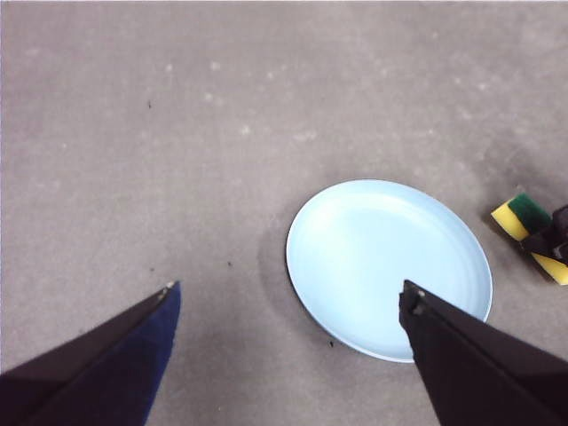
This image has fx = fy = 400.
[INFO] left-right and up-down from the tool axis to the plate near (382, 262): Right: 9.3 cm, down: 11.9 cm
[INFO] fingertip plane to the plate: 25.3 cm
